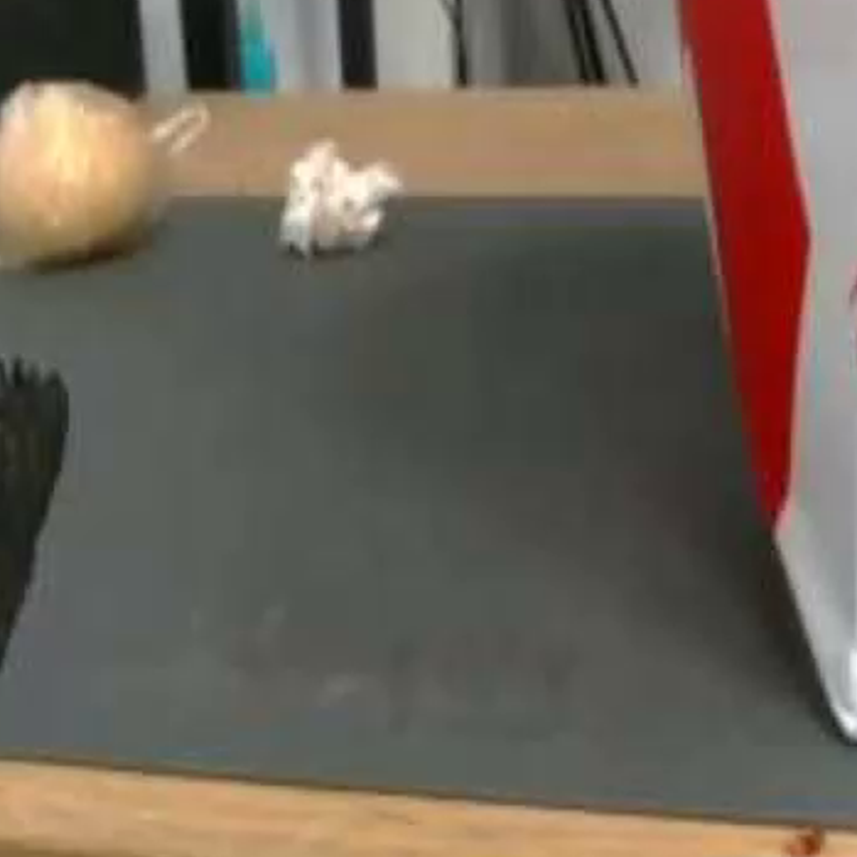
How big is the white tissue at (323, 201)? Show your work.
Actual size ≈ 4.7 cm
Opposite edges: (288, 188), (382, 224)
Apparent size = √((382 − 288)² + (224 − 188)²) = 101 px
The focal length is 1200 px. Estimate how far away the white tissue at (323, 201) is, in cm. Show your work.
Depth = focal length × actual size / apparent size = 1200 × 4.7 / 101 = 55.8 cm
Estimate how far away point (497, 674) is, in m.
0.30
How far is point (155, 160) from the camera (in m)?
0.60
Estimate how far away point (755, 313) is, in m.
0.28
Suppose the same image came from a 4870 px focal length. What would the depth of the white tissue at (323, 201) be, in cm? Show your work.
Depth = focal length × actual size / apparent size = 4870 × 4.7 / 101 = 226.6 cm
